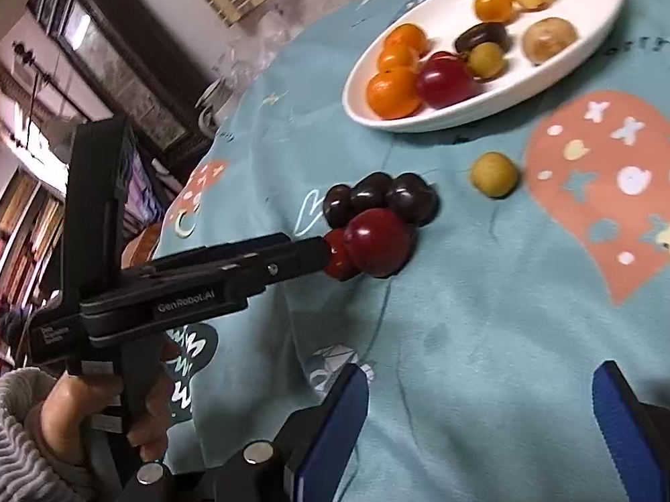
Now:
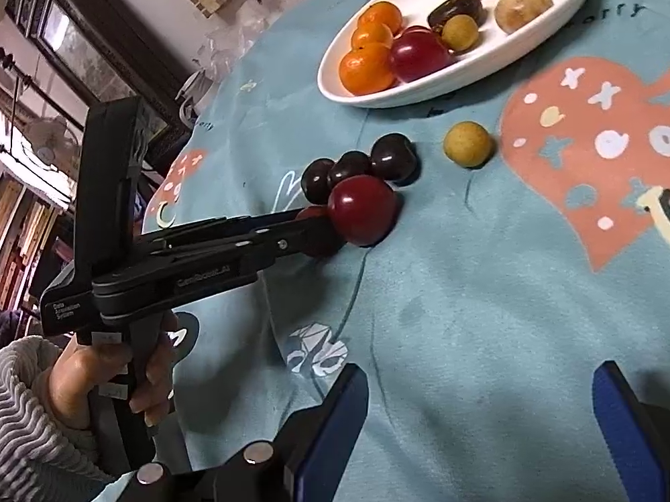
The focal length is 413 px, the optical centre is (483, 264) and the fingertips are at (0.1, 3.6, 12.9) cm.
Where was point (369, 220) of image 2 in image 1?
[386, 251]
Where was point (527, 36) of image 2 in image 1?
[553, 69]
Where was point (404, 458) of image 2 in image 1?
[426, 478]
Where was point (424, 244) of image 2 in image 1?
[449, 273]
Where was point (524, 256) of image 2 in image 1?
[547, 287]
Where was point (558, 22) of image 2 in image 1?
[583, 55]
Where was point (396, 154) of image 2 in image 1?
[411, 190]
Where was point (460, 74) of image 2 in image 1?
[486, 104]
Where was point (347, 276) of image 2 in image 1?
[372, 301]
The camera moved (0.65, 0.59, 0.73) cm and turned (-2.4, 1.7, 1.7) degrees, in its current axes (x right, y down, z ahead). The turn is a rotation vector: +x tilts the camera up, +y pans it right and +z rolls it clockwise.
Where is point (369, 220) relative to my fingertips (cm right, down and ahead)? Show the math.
In image 1: (386, 251)
Lens distortion: too large to triangulate
Depth by eye ≈ 21.2 cm
Right of the camera ≈ -6.0 cm
Down from the camera ≈ -2.4 cm
Offset = (right, down, depth) - fingertips = (-6.0, -2.4, 21.2) - (0.1, 3.6, 12.9) = (-6.1, -6.0, 8.3) cm
Between the fingers? no
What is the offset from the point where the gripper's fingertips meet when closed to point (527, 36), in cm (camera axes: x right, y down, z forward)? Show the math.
In image 1: (553, 69)
Lens distortion: too large to triangulate
Depth by eye ≈ 21.6 cm
Right of the camera ≈ 2.6 cm
Down from the camera ≈ -13.5 cm
Offset = (right, down, depth) - fingertips = (2.6, -13.5, 21.6) - (0.1, 3.6, 12.9) = (2.5, -17.1, 8.7) cm
Between the fingers? no
